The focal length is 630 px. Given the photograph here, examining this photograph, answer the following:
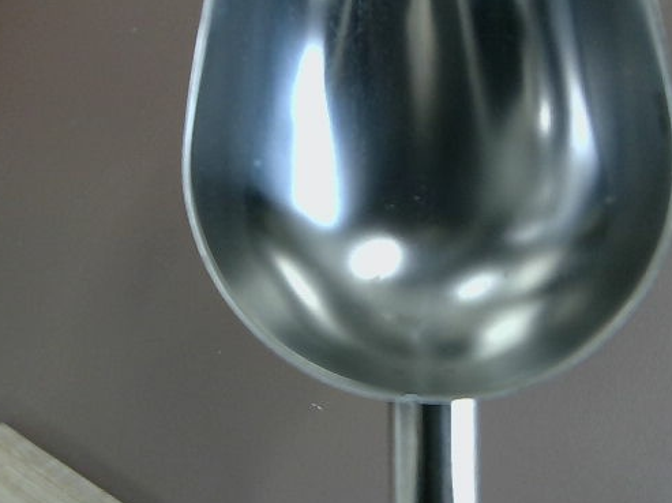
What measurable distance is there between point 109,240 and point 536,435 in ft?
0.745

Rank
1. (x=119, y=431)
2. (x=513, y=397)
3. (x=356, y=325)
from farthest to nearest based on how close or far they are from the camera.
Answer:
(x=119, y=431) → (x=513, y=397) → (x=356, y=325)

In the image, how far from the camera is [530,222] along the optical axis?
0.134m

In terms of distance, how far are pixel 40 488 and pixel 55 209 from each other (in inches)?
5.24

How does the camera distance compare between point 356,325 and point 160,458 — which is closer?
point 356,325

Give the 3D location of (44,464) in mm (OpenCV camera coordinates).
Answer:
(-139, 102, 311)

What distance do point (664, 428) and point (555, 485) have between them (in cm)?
5.8

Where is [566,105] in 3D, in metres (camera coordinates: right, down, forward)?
(0.051, -0.033, 0.138)

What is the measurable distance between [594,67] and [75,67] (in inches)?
10.34

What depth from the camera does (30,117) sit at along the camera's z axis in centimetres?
32.1

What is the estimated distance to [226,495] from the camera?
1.024ft

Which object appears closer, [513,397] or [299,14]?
[299,14]

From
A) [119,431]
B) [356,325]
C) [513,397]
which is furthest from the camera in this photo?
[119,431]

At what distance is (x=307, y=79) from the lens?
0.138 m

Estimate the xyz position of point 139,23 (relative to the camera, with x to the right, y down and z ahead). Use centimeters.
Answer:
(-9.6, -11.2, 31.4)

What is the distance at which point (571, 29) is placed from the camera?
0.464 ft

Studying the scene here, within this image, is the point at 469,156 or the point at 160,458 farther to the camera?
the point at 160,458

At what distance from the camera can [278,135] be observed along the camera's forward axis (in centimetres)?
13.7

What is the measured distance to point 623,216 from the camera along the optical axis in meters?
0.133

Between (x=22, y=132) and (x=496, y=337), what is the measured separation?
0.919 ft

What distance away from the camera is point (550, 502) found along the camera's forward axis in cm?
29.4

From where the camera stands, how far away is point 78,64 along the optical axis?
12.52 inches

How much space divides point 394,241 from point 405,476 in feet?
0.171
